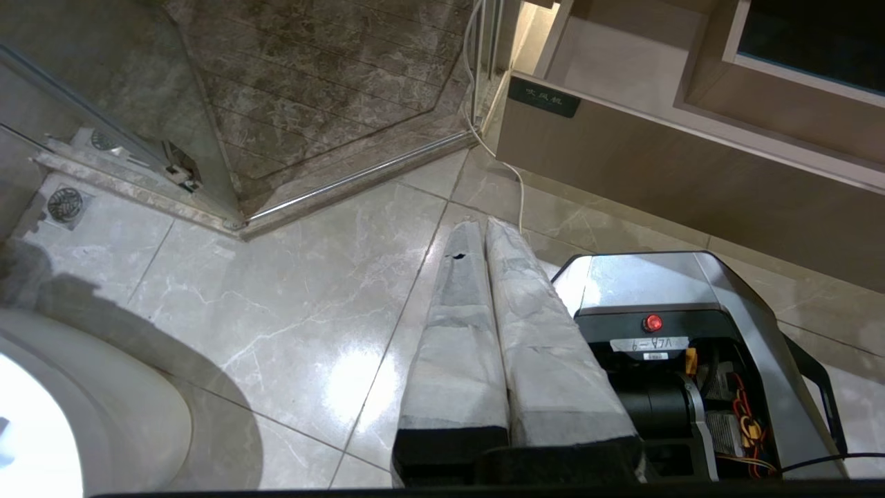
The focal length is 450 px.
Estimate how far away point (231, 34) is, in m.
1.087
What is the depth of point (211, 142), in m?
0.948
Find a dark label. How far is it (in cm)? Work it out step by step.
Pixel: (542, 97)
Edges: (508, 86), (576, 109)
Size in the image = sqrt((576 - 508)^2 + (109 - 86)^2) = 72 px
Physical size: about 9.6 cm
Distance = focal length * physical size / size in the image = 450 * 9.6 / 72 = 60.0 cm
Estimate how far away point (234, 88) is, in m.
1.047
